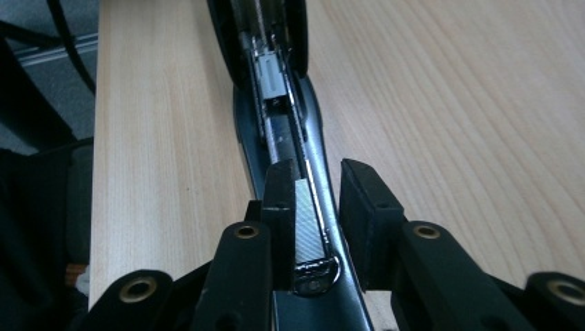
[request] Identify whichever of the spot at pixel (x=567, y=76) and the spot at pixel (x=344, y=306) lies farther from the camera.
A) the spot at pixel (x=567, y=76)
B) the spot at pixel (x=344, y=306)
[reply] A
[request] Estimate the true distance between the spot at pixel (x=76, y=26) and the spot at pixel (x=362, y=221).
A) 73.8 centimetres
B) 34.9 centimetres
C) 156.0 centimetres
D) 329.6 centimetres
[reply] C
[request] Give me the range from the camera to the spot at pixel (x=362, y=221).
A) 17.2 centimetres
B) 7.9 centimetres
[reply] B
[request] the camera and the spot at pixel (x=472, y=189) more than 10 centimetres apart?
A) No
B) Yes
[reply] B
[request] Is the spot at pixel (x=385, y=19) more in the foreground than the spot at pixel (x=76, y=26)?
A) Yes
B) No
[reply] A
